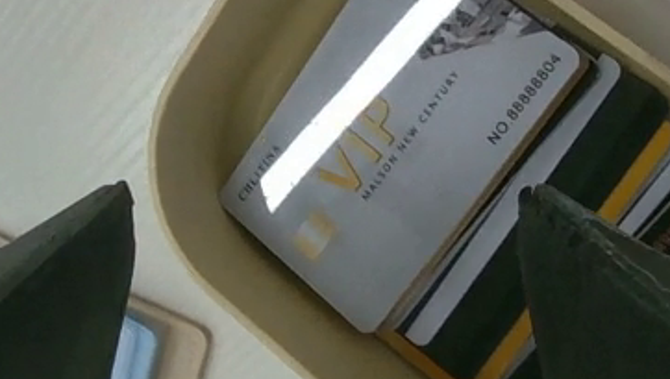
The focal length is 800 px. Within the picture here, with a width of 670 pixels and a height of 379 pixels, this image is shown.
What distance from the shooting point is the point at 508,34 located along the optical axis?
18.0 cm

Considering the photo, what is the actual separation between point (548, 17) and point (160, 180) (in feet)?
0.326

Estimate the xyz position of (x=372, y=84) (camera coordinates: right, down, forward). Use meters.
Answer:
(0.009, -0.026, 0.194)

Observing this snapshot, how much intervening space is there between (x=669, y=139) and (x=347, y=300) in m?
0.085

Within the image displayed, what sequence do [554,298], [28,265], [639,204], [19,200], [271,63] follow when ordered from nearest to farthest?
[28,265] → [554,298] → [639,204] → [271,63] → [19,200]

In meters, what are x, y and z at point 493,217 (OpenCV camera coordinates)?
(0.038, 0.006, 0.192)

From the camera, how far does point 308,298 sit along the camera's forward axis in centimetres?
20.7

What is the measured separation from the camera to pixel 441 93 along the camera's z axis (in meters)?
0.188

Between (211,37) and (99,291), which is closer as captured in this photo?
(99,291)

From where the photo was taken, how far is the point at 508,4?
179mm

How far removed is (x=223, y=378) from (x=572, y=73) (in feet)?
0.446

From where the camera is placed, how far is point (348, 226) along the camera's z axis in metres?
0.201

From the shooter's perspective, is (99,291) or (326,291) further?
(326,291)

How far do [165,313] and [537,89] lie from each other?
0.429ft

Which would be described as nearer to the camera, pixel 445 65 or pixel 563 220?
pixel 563 220

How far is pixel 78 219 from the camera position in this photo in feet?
0.404

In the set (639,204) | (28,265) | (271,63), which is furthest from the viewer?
(271,63)

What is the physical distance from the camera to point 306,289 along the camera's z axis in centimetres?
21.0

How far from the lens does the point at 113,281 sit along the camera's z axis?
0.137 meters

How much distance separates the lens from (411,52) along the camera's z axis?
189 millimetres

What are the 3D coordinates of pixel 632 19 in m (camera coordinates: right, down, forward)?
(0.072, -0.041, 0.191)

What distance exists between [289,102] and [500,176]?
0.183ft

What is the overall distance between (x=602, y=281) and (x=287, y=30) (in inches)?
4.68
